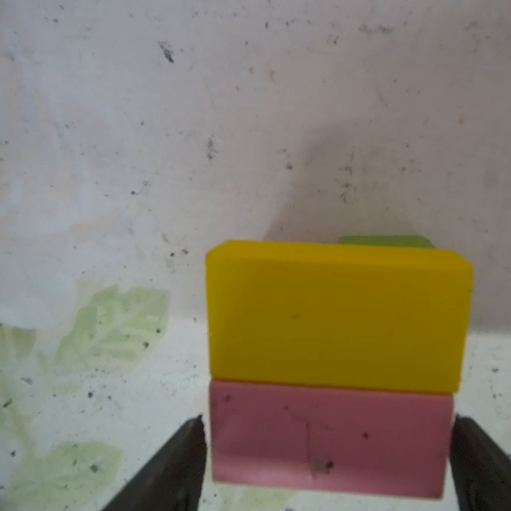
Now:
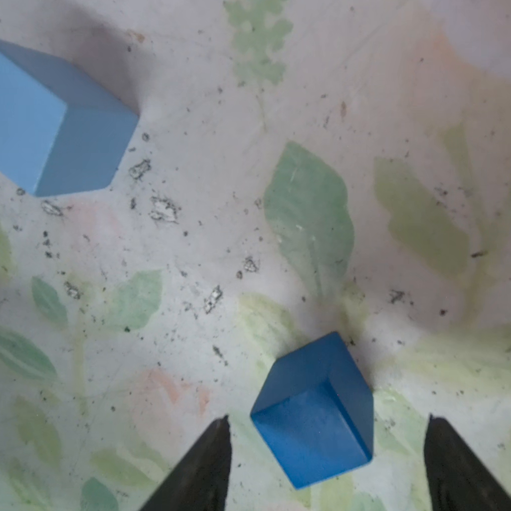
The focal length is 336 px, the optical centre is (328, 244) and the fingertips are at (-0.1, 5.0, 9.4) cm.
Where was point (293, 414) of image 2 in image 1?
out of view
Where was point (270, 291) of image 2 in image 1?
out of view
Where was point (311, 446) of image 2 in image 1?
out of view
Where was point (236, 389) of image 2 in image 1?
out of view
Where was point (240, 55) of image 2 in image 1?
out of view
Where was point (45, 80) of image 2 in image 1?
out of view
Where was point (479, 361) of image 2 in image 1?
[62, 479]
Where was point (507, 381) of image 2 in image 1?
[89, 486]
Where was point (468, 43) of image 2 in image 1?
out of view
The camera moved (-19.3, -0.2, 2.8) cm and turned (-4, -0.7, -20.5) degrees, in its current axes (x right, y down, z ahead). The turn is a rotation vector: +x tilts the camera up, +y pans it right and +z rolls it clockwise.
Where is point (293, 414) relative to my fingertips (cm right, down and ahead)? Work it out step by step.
Same point in image 1: out of view, so can't triangulate
Estimated depth ≈ 10.5 cm
Right of the camera ≈ -1.1 cm
Down from the camera ≈ 4.9 cm
Offset = (right, down, depth) - fingertips = (-1.1, 4.9, 10.5) - (-0.1, 5.0, 9.4) = (-1.0, -0.1, 1.1) cm
Is that point where the fingertips would close? maybe
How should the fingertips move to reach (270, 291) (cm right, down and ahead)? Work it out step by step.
Same point in image 1: out of view, so can't triangulate
Estimated depth ≈ 12.8 cm
Right of the camera = (x - centre x) × depth / focal length = (270 - 328) × 12.8 / 336 = -2.2 cm
Down from the camera = (y - centre y) × depth / focal length = (291 - 244) × 12.8 / 336 = 1.8 cm
Offset = (right, down, depth) - fingertips = (-2.2, 1.8, 12.8) - (-0.1, 5.0, 9.4) = (-2.1, -3.2, 3.4) cm
Is that point where the fingertips would close? no
